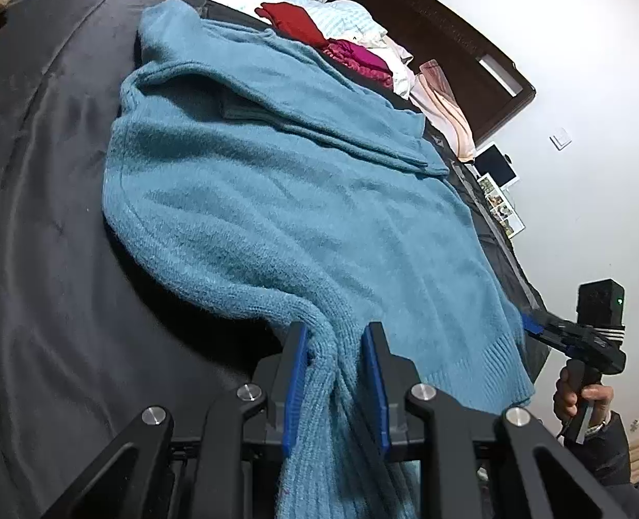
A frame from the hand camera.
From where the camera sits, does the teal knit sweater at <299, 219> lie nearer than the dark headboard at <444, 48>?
yep
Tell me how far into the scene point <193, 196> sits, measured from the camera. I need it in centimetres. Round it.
18 centimetres
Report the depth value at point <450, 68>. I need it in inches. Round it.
56 inches
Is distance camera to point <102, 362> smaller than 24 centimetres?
yep
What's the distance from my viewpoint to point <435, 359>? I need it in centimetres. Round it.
23 centimetres
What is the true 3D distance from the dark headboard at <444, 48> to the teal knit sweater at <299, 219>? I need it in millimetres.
1828 millimetres
